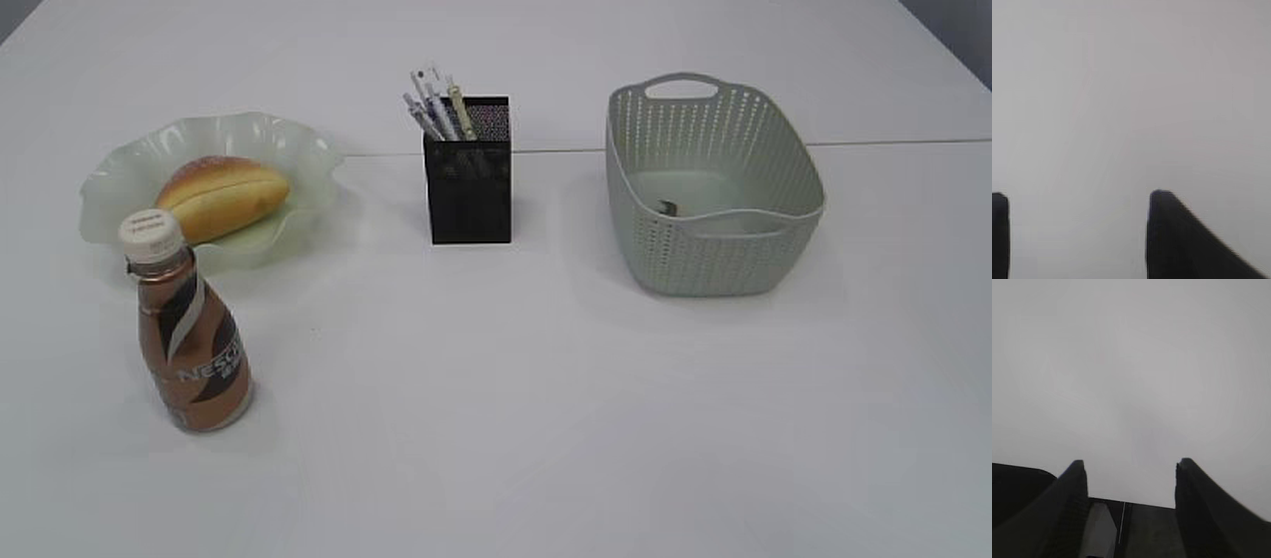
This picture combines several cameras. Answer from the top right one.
Operator: Compute the norm of the vector from pixel (x=1009, y=83) to pixel (x=1054, y=108). (Unit: mm)
Robot: Approx. 37 mm.
Operator: Guess how far pixel (x=1216, y=43) is from the lens. (Unit: mm)
Robot: Approx. 349 mm.
Operator: what is distance of pixel (x=1240, y=200) to the camera
(Unit: mm)
Robot: Approx. 326 mm.
Operator: What's the distance from my viewpoint to pixel (x=1054, y=108) (mm)?
Robot: Approx. 325 mm.
